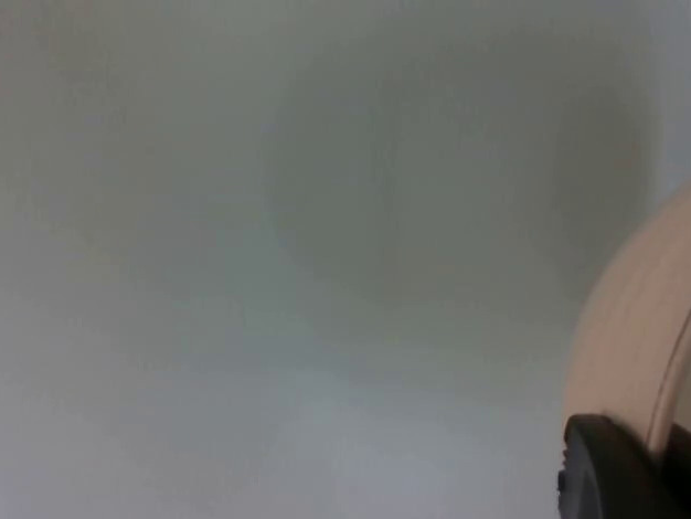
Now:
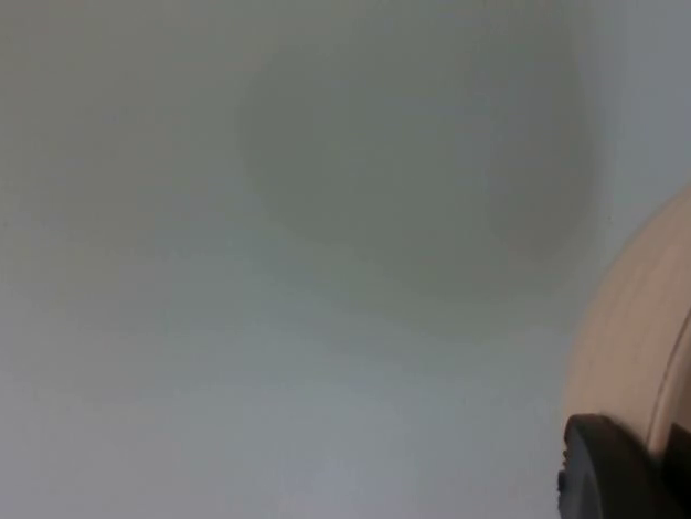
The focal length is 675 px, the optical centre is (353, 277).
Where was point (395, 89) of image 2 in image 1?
[455, 73]
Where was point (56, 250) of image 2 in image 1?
[138, 257]
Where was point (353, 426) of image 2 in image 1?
[432, 414]
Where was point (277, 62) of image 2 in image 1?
[335, 57]
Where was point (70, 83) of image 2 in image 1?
[140, 96]
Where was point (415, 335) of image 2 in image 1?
[489, 319]
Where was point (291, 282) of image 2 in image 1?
[362, 274]
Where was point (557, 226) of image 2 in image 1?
[632, 200]
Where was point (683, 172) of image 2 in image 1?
out of view
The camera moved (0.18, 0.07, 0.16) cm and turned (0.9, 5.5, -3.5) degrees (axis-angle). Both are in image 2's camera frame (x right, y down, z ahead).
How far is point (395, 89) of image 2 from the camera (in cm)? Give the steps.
Match in image 1: (455, 73)
Lens distortion: small
Without the rotation = (455, 73) rotated by (-0.9, -5.5, 3.5) degrees = (401, 91)
Disparity in x = 401 - 395 = 6 px, too small to triangulate
Depth ≈ 24.9 cm
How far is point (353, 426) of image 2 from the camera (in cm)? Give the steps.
Match in image 1: (432, 414)
Lens distortion: small
Without the rotation = (432, 414) rotated by (-0.9, -5.5, 3.5) degrees = (358, 427)
Disparity in x = 358 - 353 = 5 px, too small to triangulate
Depth ≈ 25.5 cm
